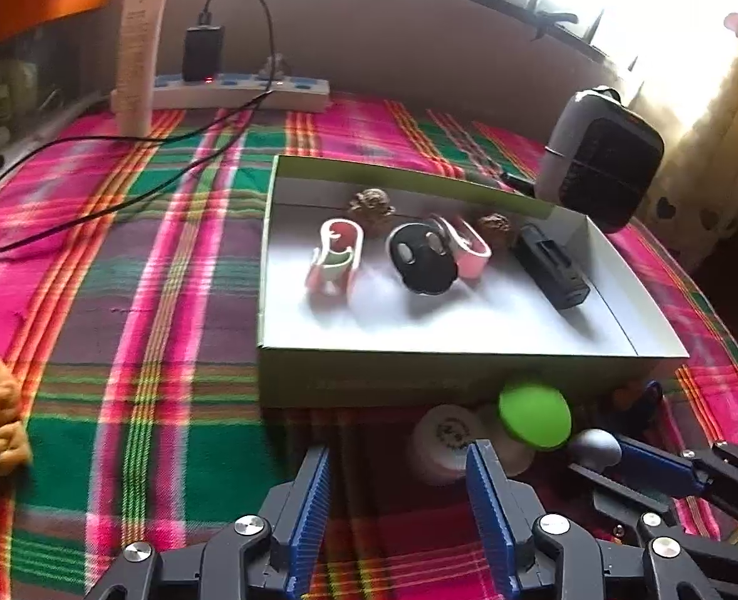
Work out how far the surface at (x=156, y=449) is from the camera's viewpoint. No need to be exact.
about 0.12 meters
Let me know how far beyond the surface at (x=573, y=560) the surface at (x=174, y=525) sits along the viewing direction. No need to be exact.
about 0.04 meters
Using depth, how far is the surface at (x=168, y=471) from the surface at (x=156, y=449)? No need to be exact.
about 0.01 meters
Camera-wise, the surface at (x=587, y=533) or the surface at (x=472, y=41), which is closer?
the surface at (x=587, y=533)
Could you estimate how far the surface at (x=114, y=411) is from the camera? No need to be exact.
about 0.12 meters
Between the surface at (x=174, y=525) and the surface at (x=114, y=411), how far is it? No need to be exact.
about 0.05 meters
